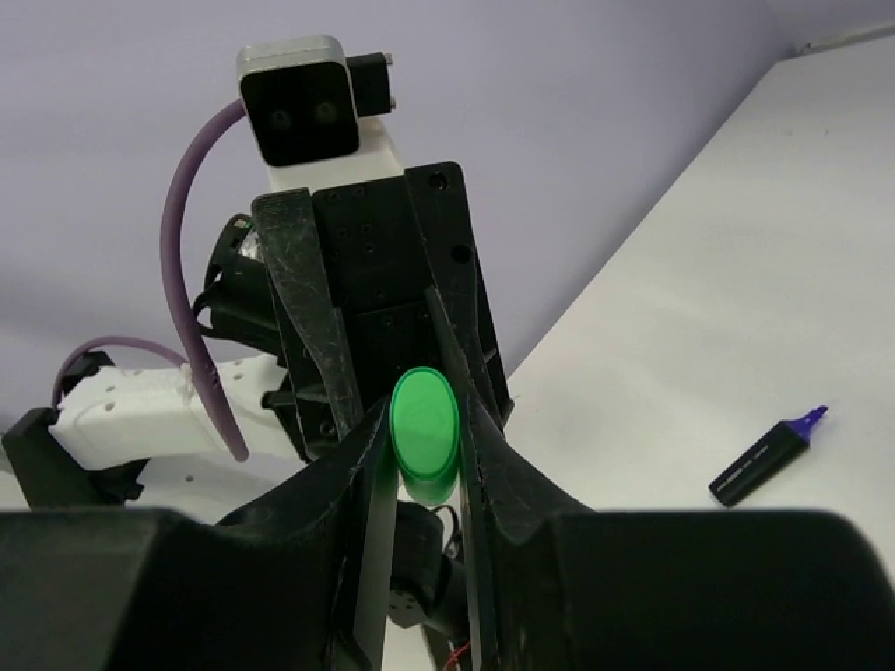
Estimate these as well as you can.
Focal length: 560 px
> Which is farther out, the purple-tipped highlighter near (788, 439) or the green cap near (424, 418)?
The purple-tipped highlighter is the more distant one.
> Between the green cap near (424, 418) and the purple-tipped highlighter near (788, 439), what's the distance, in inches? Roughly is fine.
It comes to 14 in.
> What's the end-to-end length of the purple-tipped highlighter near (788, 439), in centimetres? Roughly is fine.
Somewhere around 10 cm.
